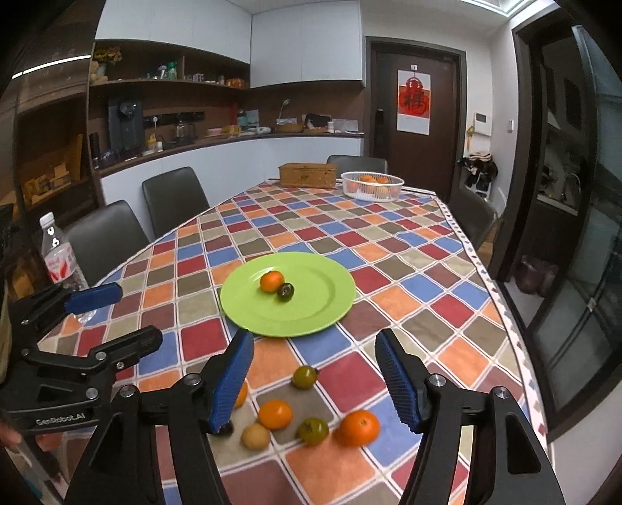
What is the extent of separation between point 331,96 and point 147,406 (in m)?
2.44

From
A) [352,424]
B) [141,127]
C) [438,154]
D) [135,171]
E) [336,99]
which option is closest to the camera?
[352,424]

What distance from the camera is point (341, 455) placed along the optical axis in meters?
0.18

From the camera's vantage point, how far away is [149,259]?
0.51 m

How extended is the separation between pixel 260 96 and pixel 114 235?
2.07 meters

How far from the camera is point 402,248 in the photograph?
548 mm

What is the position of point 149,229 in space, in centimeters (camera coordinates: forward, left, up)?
(101.8, 85.5, 19.7)

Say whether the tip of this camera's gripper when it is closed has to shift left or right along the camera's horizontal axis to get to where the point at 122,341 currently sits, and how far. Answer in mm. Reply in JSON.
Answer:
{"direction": "left", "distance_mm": 114}

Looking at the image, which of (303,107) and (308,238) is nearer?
(308,238)

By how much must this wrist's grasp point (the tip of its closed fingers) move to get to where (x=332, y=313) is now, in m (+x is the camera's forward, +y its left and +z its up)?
(0.207, -0.024, -0.029)

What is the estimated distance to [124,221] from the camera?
2.438 feet

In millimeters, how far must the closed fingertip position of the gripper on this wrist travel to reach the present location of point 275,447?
160

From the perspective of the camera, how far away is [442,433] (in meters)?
0.05

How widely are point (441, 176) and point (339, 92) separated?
132.3 centimetres

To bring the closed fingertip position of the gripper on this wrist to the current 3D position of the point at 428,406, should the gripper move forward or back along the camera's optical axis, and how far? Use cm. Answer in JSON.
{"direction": "back", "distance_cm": 6.2}

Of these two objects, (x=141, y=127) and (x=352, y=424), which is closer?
(x=352, y=424)

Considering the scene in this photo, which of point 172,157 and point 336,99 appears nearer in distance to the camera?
point 172,157

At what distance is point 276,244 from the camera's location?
558 millimetres

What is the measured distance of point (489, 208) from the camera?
557mm

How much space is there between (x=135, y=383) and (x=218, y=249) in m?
0.37

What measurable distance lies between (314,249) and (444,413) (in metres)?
0.48

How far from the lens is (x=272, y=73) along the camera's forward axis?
5.198 ft

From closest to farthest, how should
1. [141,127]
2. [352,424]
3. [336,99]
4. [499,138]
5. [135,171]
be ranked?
[352,424]
[135,171]
[141,127]
[499,138]
[336,99]

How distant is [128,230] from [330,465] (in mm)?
1034

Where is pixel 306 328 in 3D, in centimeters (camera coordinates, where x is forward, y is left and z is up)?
(30.9, 1.2, -8.0)

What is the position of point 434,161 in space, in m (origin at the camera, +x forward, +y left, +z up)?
(2.057, -1.218, 1.082)

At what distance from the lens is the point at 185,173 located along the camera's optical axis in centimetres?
112.0
